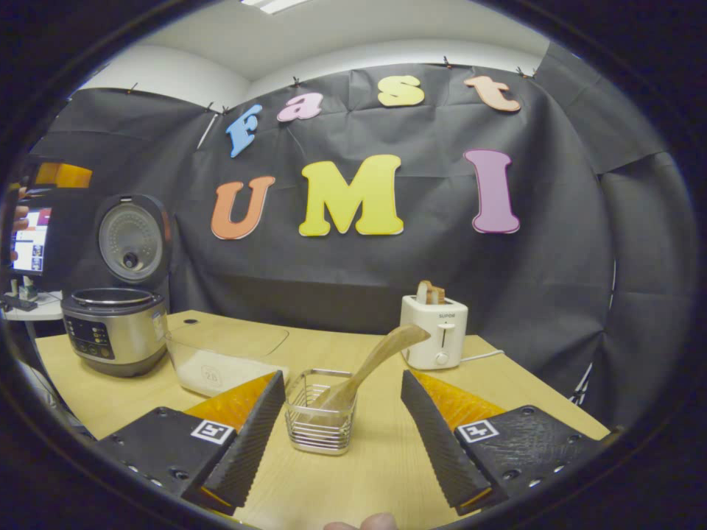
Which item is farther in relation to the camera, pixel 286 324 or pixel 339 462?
pixel 286 324

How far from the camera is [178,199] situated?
1.00 m

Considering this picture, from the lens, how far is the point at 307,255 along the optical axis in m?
0.80

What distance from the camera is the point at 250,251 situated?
2.834 feet

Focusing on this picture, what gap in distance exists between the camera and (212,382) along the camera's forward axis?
26.6 centimetres

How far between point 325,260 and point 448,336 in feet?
1.53

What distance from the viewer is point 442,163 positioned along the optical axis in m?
0.67

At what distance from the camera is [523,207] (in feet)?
1.93

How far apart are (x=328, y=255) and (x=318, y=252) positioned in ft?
0.12

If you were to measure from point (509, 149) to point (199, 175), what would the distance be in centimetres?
139.9

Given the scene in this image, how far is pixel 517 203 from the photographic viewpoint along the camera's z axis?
1.945ft

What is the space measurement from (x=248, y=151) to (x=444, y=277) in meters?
1.05

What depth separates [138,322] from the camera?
0.29 m

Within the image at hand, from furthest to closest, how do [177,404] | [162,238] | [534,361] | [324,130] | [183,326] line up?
[324,130] → [183,326] → [534,361] → [162,238] → [177,404]

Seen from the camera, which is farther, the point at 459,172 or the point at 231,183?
the point at 231,183

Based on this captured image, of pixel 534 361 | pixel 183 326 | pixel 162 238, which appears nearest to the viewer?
pixel 162 238

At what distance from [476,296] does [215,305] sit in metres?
1.00

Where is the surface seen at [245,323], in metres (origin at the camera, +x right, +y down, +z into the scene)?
(-0.391, 0.235, 0.792)

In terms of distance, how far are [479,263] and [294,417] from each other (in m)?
0.65

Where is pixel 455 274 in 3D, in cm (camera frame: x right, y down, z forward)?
(29.8, 2.5, 66.4)

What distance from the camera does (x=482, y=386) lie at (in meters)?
0.37

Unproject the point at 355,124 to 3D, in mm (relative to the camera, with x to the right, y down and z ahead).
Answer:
(17, -632, 804)
